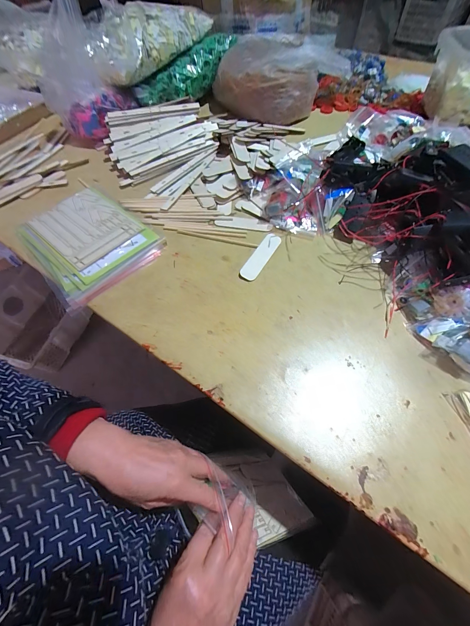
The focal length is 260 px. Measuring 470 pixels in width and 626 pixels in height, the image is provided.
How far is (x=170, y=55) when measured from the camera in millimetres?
622

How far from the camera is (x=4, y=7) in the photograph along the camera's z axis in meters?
0.63

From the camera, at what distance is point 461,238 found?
31.2 centimetres

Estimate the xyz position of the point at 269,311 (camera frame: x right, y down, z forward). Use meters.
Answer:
(0.050, -0.002, 0.365)

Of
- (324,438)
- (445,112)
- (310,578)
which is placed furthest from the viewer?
(445,112)

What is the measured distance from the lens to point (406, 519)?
23.9 cm

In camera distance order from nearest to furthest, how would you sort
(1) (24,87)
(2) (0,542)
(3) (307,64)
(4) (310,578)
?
(2) (0,542) → (4) (310,578) → (3) (307,64) → (1) (24,87)

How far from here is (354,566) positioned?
2.202 ft

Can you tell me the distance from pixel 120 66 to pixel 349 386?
2.576 feet

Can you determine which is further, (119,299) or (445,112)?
(445,112)

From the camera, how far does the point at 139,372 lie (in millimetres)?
1086

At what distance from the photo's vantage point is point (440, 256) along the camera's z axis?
1.097 ft

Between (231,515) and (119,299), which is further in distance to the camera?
(119,299)

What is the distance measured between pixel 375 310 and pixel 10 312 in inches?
56.03

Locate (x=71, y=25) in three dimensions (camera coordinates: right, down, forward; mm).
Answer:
(-320, -562, 501)

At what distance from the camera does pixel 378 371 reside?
1.034 ft

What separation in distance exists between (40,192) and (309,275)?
1.853 ft

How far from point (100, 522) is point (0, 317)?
1321 millimetres

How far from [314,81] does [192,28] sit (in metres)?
0.36

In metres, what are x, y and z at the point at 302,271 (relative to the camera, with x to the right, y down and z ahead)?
(0.105, -0.065, 0.401)

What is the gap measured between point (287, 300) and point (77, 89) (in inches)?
24.56

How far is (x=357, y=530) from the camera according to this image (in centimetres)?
71.9

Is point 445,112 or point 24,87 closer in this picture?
point 445,112
